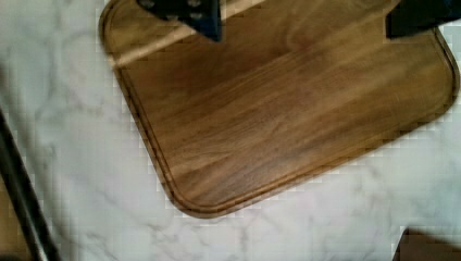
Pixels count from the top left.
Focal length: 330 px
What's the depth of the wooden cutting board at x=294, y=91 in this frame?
16.2 inches
